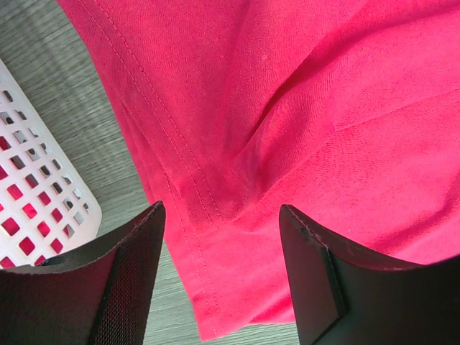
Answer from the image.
If you guide a person facing the camera toward the basket near 50,211 by clock directions, with 12 straight ahead, is it closer to 9 o'clock or 3 o'clock? 3 o'clock.
If a spotlight crossed the photo starting at the left edge, would it light the basket near 50,211 after or before lighting the centre? Before.
